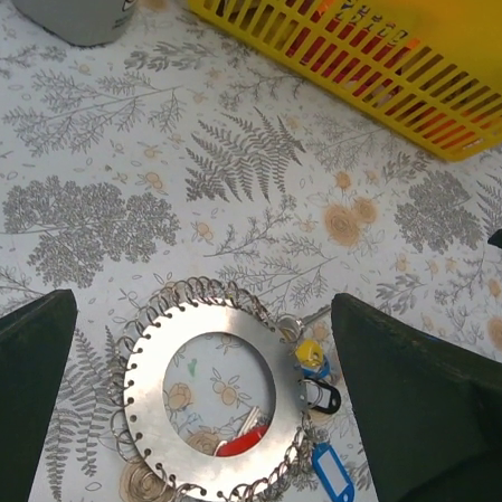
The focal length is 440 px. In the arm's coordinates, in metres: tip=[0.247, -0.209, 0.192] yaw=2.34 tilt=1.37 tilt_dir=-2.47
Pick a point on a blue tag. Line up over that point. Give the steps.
Blue tag: pixel (338, 483)
Spot straight below the gripper: (94, 384)
Gap right in the image ≈ 0.188 m
Gap up in the image ≈ -0.058 m
Image right, in the arm's axes = (cos(yaw), sin(yaw)) = (cos(2.34), sin(2.34)) = (-0.696, 0.718)
Image up, in the arm's axes = (-sin(yaw), cos(yaw)) = (-0.718, -0.696)
Move = gap right × image right + gap up × image up = 0.188 × (-0.696, 0.718) + (-0.058) × (-0.718, -0.696) = (-0.089, 0.175) m
New position = tip + move = (0.247, -0.209) + (-0.089, 0.175) = (0.158, -0.034) m
Length of the move = √((-0.089)² + 0.175²) = 0.196 m
Lined up already (within 0.02 m)? 0.196 ≥ 0.02, so no
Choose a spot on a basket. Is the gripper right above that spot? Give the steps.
Basket: pixel (456, 62)
Spot straight below the gripper: (94, 384)
Gap right in the image ≈ 0.282 m
Gap up in the image ≈ 0.303 m
Image right, in the arm's axes = (cos(yaw), sin(yaw)) = (cos(2.34), sin(2.34)) = (-0.696, 0.718)
Image up, in the arm's axes = (-sin(yaw), cos(yaw)) = (-0.718, -0.696)
Move = gap right × image right + gap up × image up = 0.282 × (-0.696, 0.718) + 0.303 × (-0.718, -0.696) = (-0.414, -0.008) m
New position = tip + move = (0.247, -0.209) + (-0.414, -0.008) = (-0.167, -0.217) m
Length of the move = √((-0.414)² + (-0.008)²) = 0.414 m
Lined up (within 0.02 m)? 0.414 ≥ 0.02, so no
